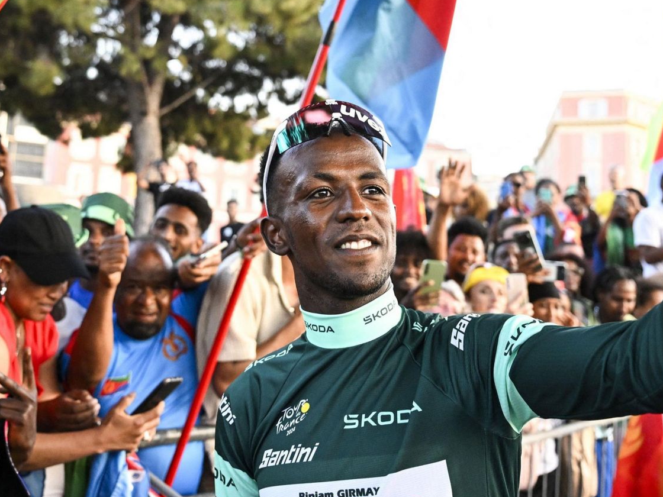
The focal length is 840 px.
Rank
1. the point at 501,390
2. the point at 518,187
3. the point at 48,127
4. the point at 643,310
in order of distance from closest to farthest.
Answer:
the point at 501,390
the point at 643,310
the point at 518,187
the point at 48,127

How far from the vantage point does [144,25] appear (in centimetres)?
1583

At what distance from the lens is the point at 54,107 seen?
642 inches

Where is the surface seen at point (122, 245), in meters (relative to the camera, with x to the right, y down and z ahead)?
(-0.86, -0.01, 3.42)

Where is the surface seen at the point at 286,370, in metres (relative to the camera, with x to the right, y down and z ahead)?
(-0.11, 0.29, 1.99)

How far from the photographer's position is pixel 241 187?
6017 cm

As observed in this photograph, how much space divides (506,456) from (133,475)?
5.87 ft

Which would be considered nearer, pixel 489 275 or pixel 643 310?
pixel 489 275

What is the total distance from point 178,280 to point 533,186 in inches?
248

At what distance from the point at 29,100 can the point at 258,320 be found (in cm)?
1317

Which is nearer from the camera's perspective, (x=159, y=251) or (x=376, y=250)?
(x=376, y=250)

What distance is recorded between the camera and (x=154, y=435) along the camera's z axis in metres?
3.46

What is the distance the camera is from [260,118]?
17.9 meters

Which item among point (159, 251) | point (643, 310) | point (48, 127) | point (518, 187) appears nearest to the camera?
point (159, 251)

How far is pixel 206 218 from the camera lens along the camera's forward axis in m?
5.53

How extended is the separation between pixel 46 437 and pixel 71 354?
2.68 ft

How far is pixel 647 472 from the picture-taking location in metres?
4.93

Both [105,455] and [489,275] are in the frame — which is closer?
[105,455]

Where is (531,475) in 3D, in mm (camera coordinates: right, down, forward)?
(1036, 1188, 4499)

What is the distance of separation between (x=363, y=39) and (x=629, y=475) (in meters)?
2.91

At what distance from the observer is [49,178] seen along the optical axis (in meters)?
41.8

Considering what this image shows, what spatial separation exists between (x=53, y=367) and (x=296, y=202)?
2.33 m

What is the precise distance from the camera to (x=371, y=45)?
447 cm
